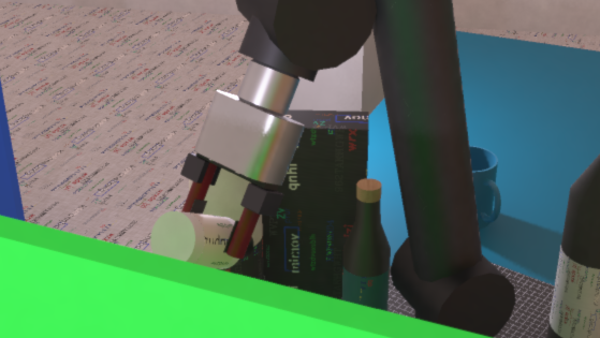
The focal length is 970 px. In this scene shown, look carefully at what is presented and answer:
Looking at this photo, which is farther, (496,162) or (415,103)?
(496,162)

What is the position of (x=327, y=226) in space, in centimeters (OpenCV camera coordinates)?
(3.7, 7.6, 127.5)

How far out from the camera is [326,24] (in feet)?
2.959

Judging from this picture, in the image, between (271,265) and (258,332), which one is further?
(271,265)

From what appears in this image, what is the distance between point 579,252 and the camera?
115.2 centimetres

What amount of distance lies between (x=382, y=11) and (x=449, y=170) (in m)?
0.187

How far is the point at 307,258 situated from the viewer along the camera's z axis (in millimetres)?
1300

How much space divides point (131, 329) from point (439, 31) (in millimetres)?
482

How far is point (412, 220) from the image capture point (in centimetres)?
105.0

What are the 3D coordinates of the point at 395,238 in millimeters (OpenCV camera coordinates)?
(148, 108, 1498)

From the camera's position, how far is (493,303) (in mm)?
1089

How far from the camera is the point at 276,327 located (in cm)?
51.0

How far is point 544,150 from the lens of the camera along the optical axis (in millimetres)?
1756

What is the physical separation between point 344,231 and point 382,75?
35.5 centimetres

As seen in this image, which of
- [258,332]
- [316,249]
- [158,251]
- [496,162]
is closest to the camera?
[258,332]

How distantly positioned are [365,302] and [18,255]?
0.711m

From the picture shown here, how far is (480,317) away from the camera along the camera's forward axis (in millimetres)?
1091

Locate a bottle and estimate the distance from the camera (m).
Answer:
(367, 251), 1.193 m
